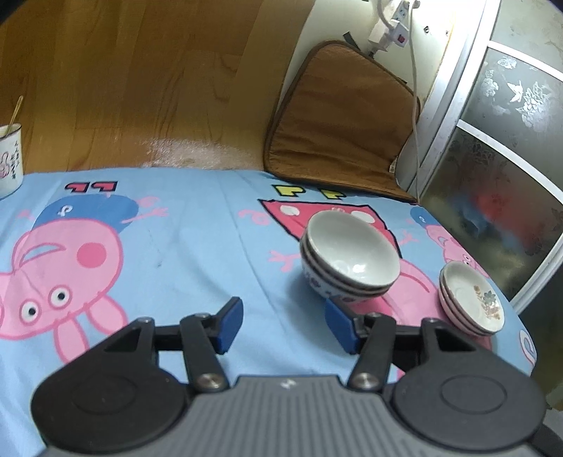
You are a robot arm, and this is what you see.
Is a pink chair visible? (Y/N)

N

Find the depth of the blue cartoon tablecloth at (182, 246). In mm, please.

235 mm

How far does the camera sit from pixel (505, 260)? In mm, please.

476 mm

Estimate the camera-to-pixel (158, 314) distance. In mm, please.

172 mm

